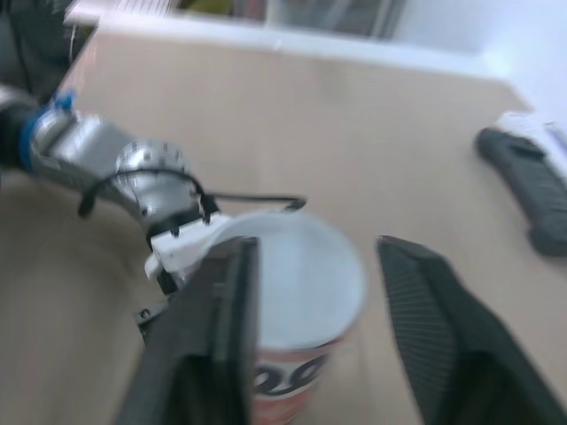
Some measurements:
Operator: Now determine: pixel (293, 268) or pixel (19, 108), which is farther from the camera?
(1) pixel (293, 268) (2) pixel (19, 108)
Robot: 2
Operator: Of pixel (435, 305) and pixel (155, 239), which lies nearer to the camera?
(1) pixel (155, 239) (2) pixel (435, 305)
Robot: 2
Operator: depth of pixel (495, 129)
(1) 30.9 cm (2) 80.1 cm (3) 129.0 cm (4) 49.7 cm
Robot: 4
Operator: Camera distance of pixel (144, 166)?
(1) 26.9 cm (2) 45.1 cm
Robot: 1
Operator: Depth to pixel (109, 166), please.
(1) 27.8 cm (2) 19.8 cm
Robot: 1
